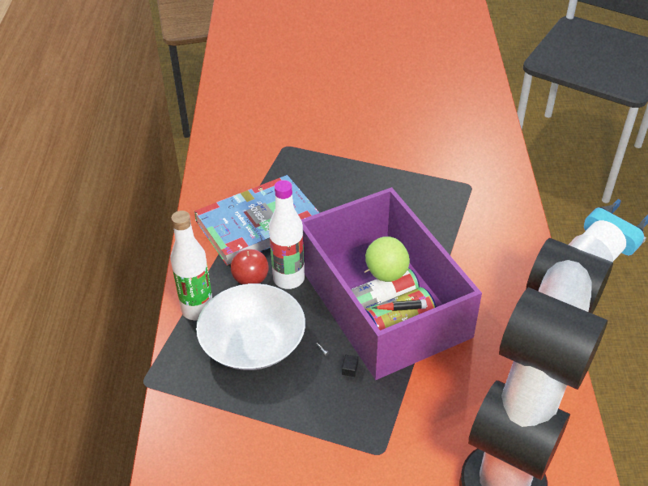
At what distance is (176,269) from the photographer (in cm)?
142.9

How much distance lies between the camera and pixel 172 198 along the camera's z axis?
280.2cm

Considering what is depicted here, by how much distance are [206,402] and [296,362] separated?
0.167 m

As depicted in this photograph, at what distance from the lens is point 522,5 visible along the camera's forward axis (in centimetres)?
411.9

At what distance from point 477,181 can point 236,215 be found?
1.703 ft

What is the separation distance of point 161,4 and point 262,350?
2.180 metres

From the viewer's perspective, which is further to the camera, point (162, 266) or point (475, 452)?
point (162, 266)

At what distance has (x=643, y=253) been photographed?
2923 millimetres

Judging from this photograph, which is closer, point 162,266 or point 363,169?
point 363,169

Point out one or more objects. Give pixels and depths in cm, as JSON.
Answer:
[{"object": "block", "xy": [350, 365], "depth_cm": 141.9}, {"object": "book", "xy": [246, 219], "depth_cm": 166.2}]

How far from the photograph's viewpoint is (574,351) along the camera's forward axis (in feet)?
3.378

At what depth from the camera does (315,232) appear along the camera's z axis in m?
1.555

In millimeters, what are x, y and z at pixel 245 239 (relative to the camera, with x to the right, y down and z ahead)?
(-152, -7, 1622)

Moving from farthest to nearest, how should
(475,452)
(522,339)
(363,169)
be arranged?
(363,169)
(475,452)
(522,339)

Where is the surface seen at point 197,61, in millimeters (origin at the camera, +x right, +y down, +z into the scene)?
(-577, -828, 3803)

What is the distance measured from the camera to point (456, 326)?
1.430m

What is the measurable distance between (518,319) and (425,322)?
12.97 inches

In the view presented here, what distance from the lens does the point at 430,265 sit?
5.007 ft
